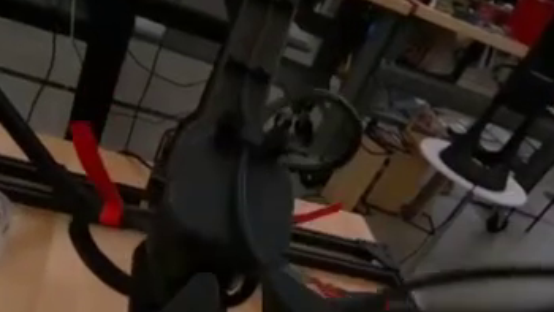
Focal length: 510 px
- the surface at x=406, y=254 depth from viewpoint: 257.1 centimeters
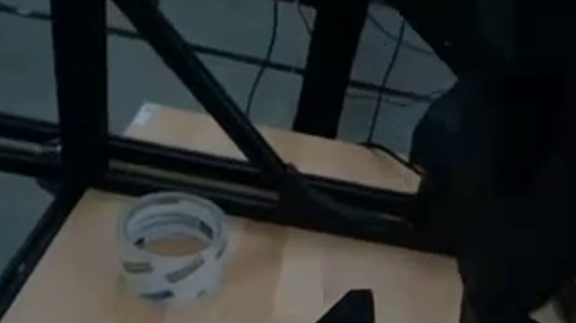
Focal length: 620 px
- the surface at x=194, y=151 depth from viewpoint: 71.8 centimeters
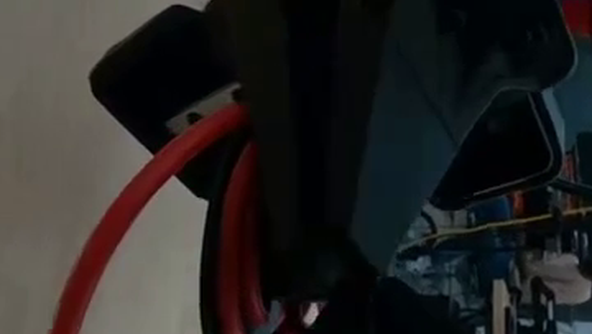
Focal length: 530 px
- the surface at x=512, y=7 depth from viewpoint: 11.5 centimeters
